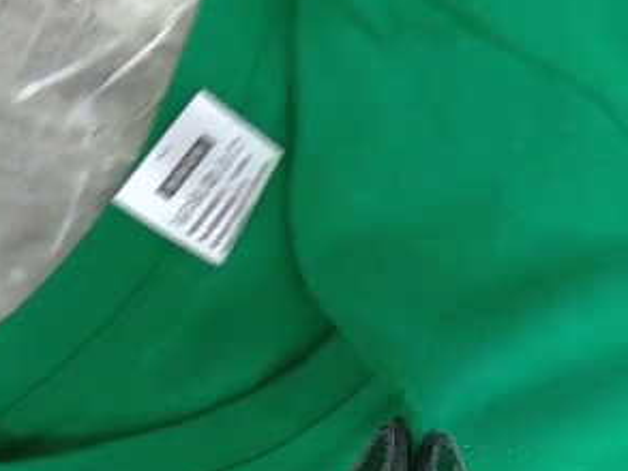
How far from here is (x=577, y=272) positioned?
0.241 metres

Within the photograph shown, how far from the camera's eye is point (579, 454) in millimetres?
254

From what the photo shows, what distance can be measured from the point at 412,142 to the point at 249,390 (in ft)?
0.255

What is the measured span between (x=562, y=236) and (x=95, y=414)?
0.444ft

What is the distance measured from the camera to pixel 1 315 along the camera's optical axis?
20.1 centimetres

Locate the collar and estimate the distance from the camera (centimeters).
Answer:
[200,433], 21.9 centimeters

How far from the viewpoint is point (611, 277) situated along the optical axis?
0.244m

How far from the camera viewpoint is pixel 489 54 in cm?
22.1

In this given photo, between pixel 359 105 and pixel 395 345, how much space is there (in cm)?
6.4

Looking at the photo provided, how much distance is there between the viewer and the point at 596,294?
0.796 ft

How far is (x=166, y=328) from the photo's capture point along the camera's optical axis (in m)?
0.211

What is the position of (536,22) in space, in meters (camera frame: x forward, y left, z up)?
(0.220, -0.058, 0.055)

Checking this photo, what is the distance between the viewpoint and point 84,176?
19.9 centimetres

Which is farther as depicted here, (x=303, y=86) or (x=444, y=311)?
(x=444, y=311)

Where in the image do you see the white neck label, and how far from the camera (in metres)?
(202, 178), 0.198 metres

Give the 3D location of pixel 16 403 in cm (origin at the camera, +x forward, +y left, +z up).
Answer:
(20.4, 6.8, -3.9)

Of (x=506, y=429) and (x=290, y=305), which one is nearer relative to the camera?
(x=290, y=305)

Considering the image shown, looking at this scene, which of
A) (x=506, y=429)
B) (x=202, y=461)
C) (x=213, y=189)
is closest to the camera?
(x=213, y=189)
